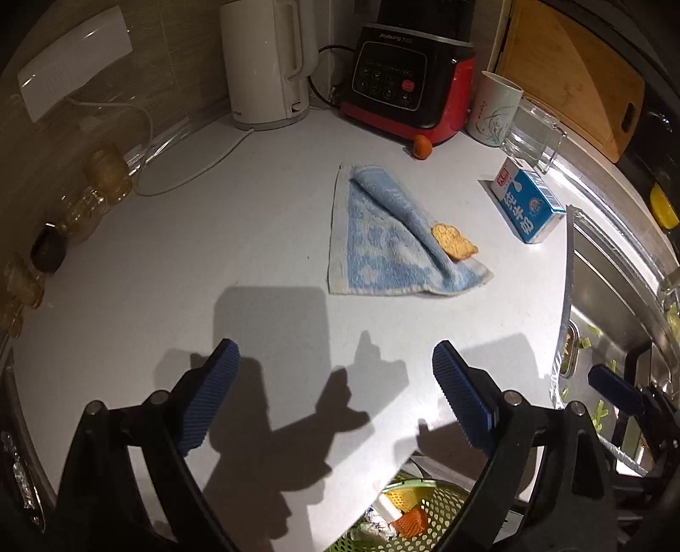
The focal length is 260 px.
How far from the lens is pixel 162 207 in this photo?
302mm

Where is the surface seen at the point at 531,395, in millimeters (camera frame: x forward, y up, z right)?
(184, -117, 193)

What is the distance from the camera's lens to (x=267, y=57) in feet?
0.93

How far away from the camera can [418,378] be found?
0.20 meters

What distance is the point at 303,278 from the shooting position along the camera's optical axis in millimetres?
247

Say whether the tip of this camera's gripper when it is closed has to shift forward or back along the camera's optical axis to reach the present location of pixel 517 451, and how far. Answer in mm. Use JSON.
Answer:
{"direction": "back", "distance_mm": 86}

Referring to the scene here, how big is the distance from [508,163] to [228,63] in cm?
45.3

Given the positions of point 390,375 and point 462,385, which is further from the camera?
point 390,375

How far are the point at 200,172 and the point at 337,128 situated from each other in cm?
23.3

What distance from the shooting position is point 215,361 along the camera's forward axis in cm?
9.0

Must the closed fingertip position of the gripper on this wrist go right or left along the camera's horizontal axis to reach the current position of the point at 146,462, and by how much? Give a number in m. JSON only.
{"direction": "left", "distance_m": 0.048}

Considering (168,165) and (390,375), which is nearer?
(390,375)

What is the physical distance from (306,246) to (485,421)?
0.757ft

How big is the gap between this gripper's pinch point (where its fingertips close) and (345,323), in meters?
0.10

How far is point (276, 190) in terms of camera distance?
0.31 meters

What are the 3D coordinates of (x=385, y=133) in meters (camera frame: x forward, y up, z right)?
(0.389, 0.241, 0.084)

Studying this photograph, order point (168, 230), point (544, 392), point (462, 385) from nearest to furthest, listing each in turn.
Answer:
point (462, 385)
point (544, 392)
point (168, 230)

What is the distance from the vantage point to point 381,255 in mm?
259

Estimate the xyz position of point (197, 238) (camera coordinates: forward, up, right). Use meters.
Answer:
(0.272, 0.044, -0.159)

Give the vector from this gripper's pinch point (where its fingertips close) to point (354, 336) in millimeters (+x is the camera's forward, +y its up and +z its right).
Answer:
(89, -17, 17)

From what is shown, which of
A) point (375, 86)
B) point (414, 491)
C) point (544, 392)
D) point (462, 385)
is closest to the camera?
point (462, 385)

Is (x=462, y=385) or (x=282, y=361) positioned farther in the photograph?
(x=282, y=361)

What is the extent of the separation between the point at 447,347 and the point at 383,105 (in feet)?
1.25

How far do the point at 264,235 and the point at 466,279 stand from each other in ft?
0.71

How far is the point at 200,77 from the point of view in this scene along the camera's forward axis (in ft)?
1.14

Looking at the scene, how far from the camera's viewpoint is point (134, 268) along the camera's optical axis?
0.821ft

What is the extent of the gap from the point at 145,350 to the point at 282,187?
24.8cm
